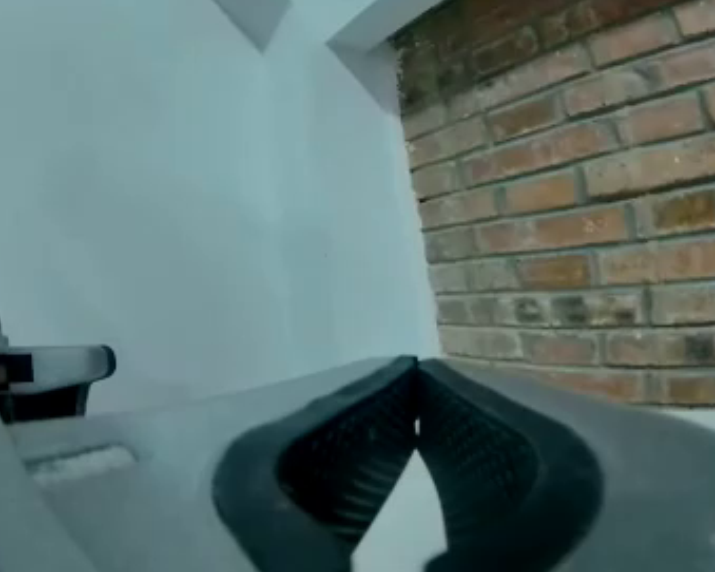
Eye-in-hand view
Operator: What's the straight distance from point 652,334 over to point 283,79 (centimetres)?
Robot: roughly 71.2 centimeters
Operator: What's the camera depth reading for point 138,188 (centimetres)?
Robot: roughly 45.9 centimeters
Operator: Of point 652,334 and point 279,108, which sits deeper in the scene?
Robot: point 279,108
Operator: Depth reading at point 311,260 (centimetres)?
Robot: roughly 49.0 centimeters
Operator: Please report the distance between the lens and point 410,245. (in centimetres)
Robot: roughly 58.4 centimeters
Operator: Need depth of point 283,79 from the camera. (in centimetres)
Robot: roughly 49.7 centimeters
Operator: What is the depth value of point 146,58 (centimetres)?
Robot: roughly 43.0 centimeters
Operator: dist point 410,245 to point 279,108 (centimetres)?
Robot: roughly 35.3 centimeters
